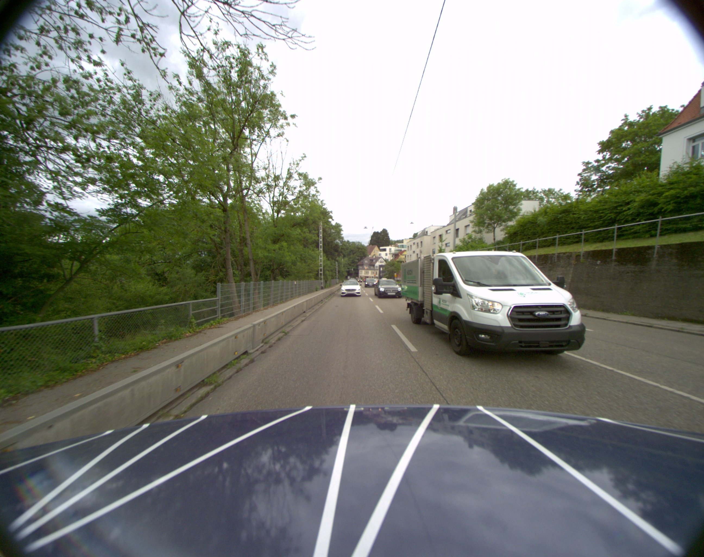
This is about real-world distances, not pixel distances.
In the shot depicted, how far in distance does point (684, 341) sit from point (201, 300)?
3210cm

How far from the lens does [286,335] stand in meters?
7.34

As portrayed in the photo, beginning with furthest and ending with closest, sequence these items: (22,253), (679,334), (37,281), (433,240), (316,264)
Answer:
(433,240) → (316,264) → (679,334) → (37,281) → (22,253)

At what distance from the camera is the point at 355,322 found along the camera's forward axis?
951 centimetres

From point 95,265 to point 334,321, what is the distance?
22.7 feet

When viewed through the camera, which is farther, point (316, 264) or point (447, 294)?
point (316, 264)

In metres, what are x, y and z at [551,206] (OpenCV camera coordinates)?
(15.36, -5.78, 19.19)

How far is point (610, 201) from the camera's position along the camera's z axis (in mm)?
14163

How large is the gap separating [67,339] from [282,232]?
1703cm

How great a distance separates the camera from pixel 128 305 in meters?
18.8

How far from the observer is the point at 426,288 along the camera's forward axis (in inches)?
240

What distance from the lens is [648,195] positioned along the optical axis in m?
12.5

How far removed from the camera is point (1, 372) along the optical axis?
3977 mm

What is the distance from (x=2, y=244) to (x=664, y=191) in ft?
74.6

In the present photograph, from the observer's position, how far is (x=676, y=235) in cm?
1131

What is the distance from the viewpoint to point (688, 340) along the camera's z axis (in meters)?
7.23

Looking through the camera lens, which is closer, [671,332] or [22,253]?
[22,253]

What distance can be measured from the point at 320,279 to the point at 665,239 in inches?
1104

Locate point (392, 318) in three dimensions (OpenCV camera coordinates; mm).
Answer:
(1639, 1545, 10241)

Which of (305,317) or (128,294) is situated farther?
(128,294)

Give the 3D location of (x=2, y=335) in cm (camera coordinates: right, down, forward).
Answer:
(-612, 94, 431)

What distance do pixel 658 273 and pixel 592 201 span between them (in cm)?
920

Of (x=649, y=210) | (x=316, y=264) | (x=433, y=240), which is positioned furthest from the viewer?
(x=433, y=240)
